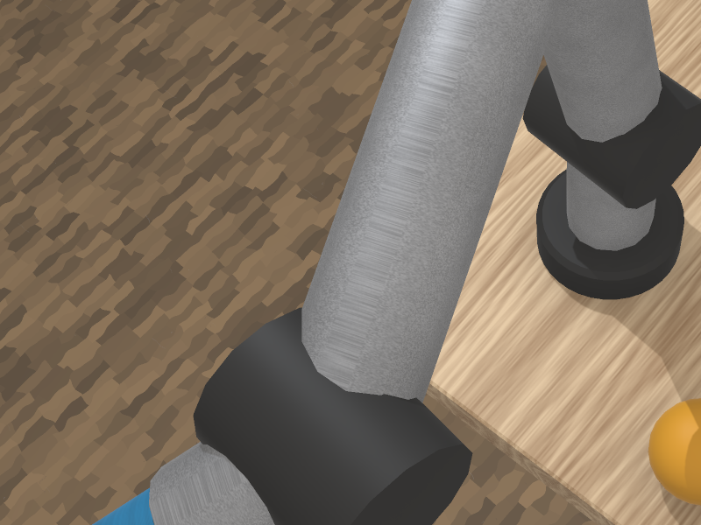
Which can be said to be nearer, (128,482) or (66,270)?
(128,482)

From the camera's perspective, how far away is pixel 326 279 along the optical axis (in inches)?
17.51

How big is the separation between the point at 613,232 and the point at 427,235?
1.148ft

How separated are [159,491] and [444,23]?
213 mm

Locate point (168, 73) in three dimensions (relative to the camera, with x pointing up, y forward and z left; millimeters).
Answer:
(333, 2055, 319)

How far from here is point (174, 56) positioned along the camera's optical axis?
2.072 meters

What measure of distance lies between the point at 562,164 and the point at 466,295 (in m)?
0.127

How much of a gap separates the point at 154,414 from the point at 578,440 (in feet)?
3.530

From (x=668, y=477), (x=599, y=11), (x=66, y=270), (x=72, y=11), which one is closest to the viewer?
(x=599, y=11)

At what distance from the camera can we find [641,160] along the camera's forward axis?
2.147ft

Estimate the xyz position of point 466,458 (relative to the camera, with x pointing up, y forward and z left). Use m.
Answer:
(-0.075, 0.446, -0.044)

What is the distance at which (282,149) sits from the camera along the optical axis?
1934 mm

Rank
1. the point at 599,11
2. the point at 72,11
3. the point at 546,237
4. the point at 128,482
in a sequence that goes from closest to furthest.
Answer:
1. the point at 599,11
2. the point at 546,237
3. the point at 128,482
4. the point at 72,11

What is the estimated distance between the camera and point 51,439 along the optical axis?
1734 millimetres

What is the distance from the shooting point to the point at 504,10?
0.441 metres

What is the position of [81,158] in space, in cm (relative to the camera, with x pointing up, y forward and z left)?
(17.7, 198.9, 45.7)

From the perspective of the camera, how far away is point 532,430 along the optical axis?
0.759 m

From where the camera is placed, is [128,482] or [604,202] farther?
[128,482]

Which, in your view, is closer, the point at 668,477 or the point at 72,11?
the point at 668,477

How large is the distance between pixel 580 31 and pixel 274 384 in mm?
242

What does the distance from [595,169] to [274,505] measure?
1.091 feet

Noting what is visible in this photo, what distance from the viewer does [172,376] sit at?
175.5 centimetres

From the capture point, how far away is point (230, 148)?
195.1 cm
